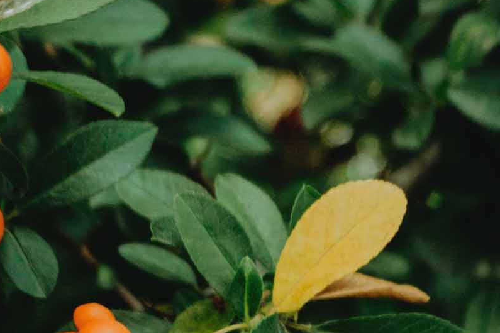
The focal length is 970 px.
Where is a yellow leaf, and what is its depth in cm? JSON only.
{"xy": [336, 239], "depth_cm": 10.6}
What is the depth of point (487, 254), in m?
0.175
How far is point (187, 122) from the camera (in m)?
0.167
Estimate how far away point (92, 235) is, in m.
0.155
